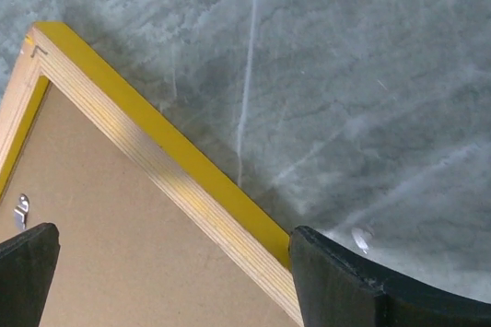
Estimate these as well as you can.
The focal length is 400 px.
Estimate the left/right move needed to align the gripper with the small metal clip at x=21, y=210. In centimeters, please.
left 9.2 cm
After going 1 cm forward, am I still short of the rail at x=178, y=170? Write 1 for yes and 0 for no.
1
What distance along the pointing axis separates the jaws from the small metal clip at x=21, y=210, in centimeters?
5.5 cm
